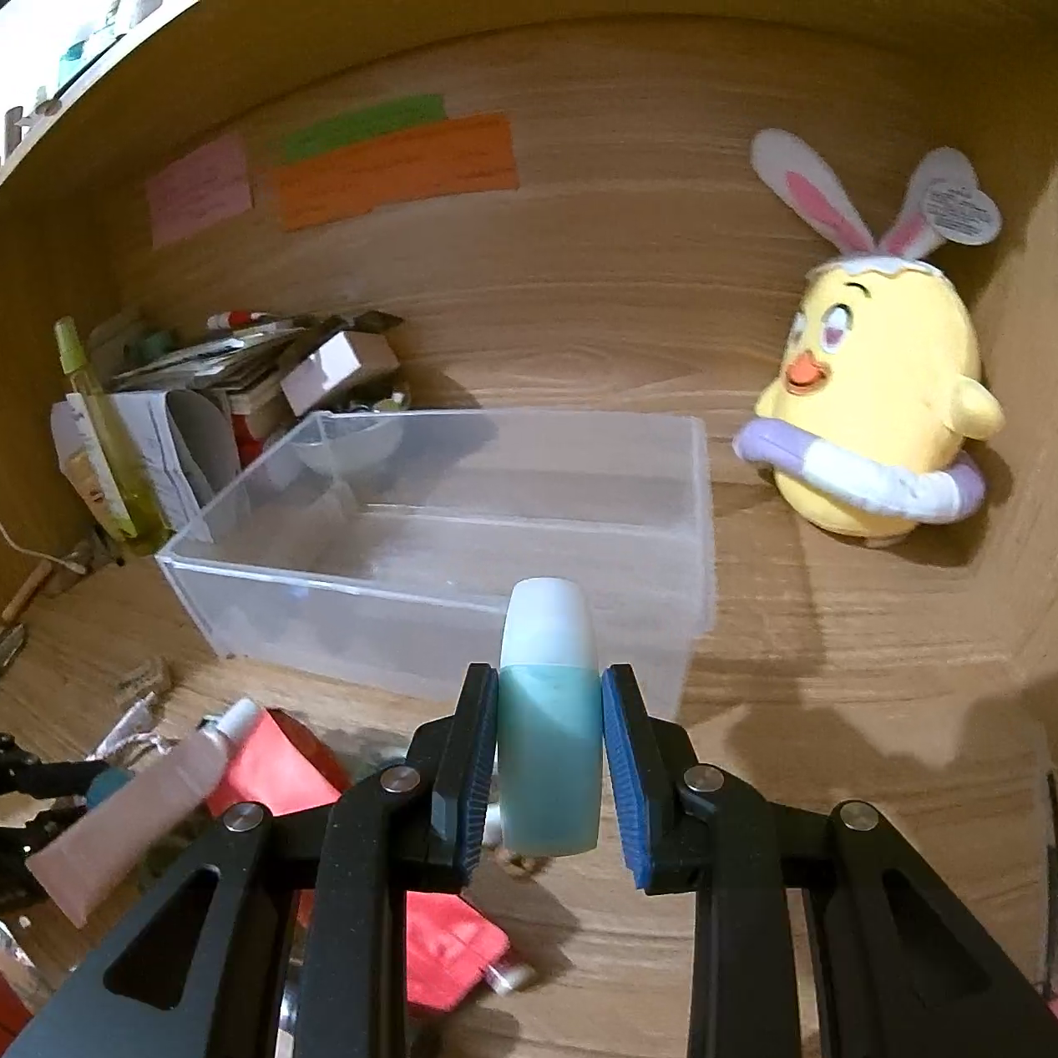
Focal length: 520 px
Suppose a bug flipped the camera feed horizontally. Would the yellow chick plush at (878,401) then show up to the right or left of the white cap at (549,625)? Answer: left
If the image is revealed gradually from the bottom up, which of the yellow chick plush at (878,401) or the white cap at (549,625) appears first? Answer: the white cap
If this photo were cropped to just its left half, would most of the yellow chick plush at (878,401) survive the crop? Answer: no
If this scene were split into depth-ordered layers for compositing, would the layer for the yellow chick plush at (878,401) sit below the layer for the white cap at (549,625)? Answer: yes
